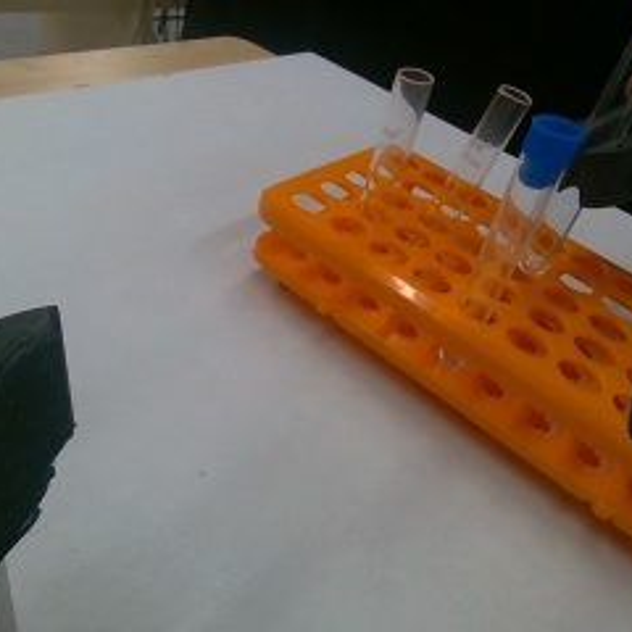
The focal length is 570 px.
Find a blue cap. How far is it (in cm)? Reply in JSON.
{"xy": [554, 135], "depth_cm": 17.6}
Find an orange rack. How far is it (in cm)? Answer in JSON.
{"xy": [377, 256], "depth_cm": 25.7}
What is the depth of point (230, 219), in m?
0.327
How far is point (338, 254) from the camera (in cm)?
24.6
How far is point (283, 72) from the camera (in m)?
0.525
